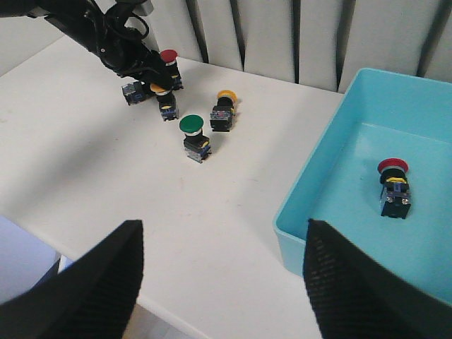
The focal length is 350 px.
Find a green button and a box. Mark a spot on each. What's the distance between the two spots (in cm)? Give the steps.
Green button: pixel (192, 123), depth ≈ 54.2 cm
Box: pixel (391, 114), depth ≈ 54.9 cm
Gap in the image plane ≈ 31.2 cm
Depth gap = 54.9 - 54.2 = 0.7 cm
Straight-line distance = sqrt(gap in the image plane^2 + depth gap^2) = sqrt(31.2^2 + 0.7^2) = 31.2 cm
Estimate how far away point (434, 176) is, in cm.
49.9
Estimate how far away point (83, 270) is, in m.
0.080
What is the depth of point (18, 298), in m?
0.069
